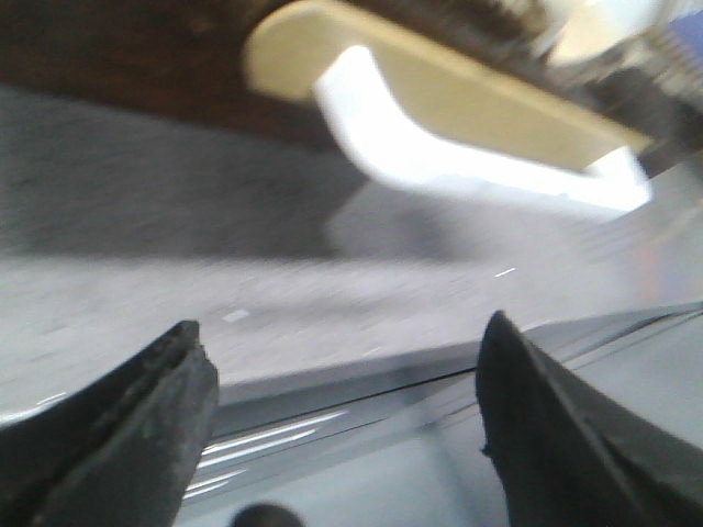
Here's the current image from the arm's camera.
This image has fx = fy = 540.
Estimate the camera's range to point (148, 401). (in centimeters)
8.1

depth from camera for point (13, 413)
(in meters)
0.181

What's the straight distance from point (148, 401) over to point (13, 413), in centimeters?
13.3

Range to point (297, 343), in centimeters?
26.1

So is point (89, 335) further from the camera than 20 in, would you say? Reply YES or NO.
NO

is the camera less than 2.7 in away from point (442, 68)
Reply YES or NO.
NO

